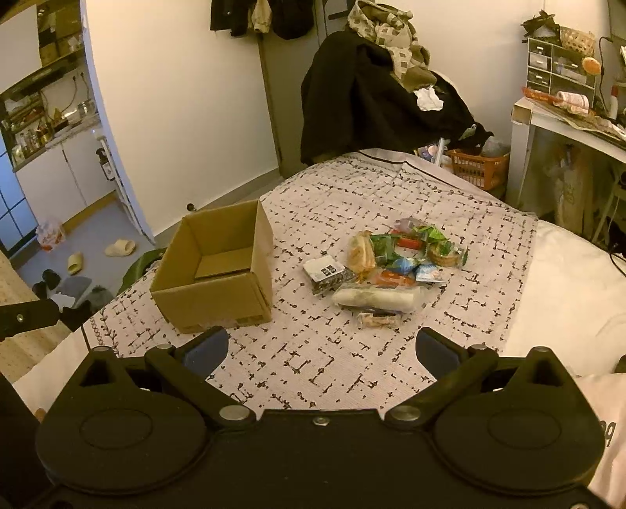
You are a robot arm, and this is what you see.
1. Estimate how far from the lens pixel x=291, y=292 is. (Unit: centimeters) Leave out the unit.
45.7
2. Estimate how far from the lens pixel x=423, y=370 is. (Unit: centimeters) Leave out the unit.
31.0
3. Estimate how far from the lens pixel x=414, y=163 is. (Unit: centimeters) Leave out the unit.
68.5
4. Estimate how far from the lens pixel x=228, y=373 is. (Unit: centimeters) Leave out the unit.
34.9
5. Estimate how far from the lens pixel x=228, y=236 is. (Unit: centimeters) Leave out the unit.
53.2
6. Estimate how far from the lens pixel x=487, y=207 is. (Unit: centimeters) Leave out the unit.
54.5
